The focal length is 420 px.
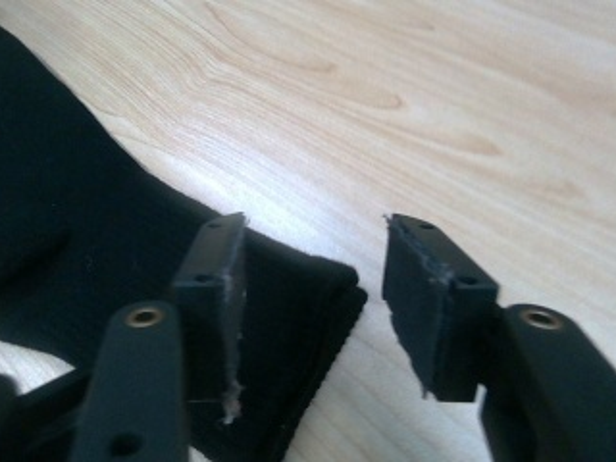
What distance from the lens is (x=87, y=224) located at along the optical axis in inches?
6.38

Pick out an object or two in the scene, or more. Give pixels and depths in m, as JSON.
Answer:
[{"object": "sock", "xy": [20, 193], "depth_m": 0.169}]

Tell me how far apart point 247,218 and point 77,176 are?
0.254 feet

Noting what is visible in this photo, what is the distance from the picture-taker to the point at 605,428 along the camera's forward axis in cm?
5.2

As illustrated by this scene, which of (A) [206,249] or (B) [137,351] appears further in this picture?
(A) [206,249]

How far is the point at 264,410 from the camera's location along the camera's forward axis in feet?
0.439

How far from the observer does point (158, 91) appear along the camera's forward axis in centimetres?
21.1

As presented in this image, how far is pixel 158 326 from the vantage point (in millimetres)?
68

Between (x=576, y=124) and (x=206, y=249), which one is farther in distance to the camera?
(x=576, y=124)

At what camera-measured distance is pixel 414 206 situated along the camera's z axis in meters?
0.179

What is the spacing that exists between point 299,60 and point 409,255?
164 mm

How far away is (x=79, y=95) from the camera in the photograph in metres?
0.209

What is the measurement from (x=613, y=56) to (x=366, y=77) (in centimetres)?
12.8

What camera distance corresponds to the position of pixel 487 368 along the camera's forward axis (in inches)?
3.10

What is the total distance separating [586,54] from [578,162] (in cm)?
7.6

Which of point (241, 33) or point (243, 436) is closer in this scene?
point (243, 436)

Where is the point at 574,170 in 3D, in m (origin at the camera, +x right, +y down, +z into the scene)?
(0.115, -0.026, 0.190)

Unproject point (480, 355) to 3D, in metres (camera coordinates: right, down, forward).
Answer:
(0.032, 0.023, 0.081)
